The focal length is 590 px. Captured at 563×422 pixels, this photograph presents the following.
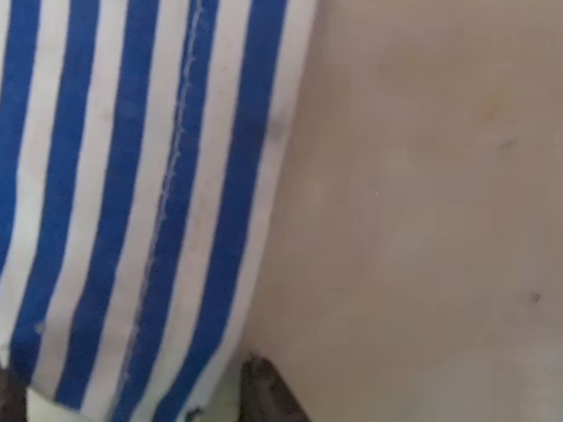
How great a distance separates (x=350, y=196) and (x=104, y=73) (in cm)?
4.1

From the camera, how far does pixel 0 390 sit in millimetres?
86

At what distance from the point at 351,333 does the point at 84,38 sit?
2.35 inches

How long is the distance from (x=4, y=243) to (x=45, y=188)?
0.012m

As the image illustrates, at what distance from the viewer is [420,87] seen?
9.0 centimetres

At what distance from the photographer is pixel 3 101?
0.085 m

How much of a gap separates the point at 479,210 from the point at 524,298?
1.4cm

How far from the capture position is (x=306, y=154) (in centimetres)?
9.2

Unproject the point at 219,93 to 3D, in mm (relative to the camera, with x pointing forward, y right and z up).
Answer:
(87, -9, 16)

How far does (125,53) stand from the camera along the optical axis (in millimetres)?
84

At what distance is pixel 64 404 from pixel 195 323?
0.027 m

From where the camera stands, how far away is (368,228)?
0.097 meters

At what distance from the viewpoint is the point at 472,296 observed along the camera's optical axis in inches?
4.02

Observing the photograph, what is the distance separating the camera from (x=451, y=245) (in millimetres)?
99

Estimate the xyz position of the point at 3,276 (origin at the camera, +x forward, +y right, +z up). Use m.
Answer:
(0.096, -0.046, -0.011)

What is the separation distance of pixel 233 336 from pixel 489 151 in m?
0.046

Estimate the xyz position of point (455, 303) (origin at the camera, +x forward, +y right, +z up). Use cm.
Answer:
(10.2, 2.4, -1.1)

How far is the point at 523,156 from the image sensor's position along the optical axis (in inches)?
3.71
